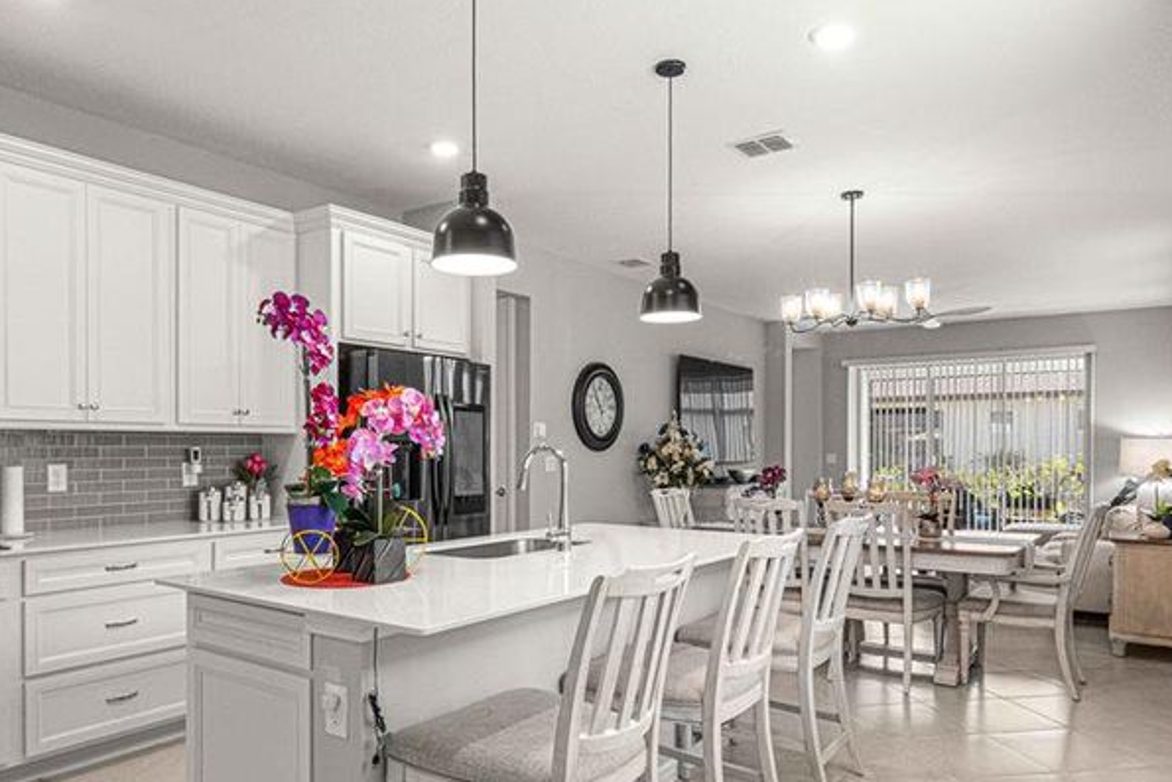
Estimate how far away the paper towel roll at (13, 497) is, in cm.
348.6
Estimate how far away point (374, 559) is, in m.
2.39
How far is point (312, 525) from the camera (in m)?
2.39
